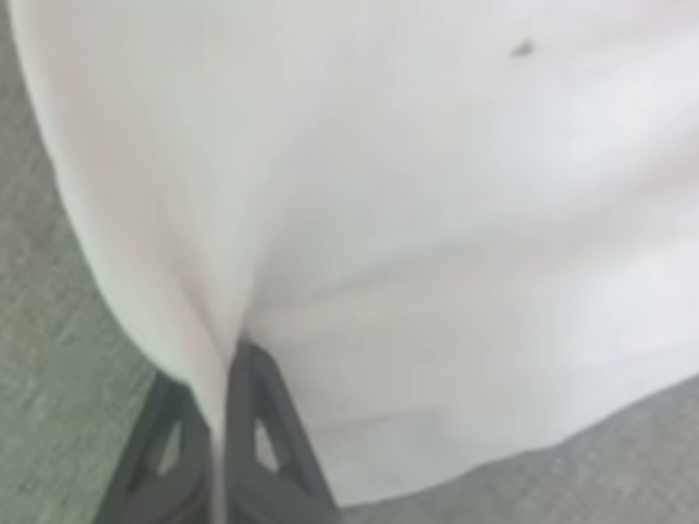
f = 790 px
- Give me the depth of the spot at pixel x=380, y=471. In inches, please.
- ~4.4 in
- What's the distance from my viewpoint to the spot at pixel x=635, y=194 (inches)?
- ~4.4 in
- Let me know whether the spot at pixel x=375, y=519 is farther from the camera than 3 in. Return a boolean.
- true
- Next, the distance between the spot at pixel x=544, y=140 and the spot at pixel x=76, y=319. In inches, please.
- ~2.6 in
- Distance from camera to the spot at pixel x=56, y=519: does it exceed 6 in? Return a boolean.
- false
